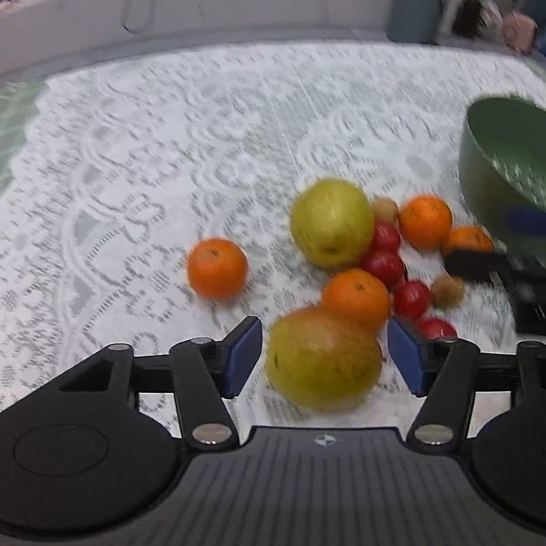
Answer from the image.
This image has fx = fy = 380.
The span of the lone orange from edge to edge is 0.043 m.
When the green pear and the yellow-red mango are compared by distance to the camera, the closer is the yellow-red mango.
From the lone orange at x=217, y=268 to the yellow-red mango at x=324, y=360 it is 0.099 m.
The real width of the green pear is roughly 0.062 m.
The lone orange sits 0.245 m from the camera.
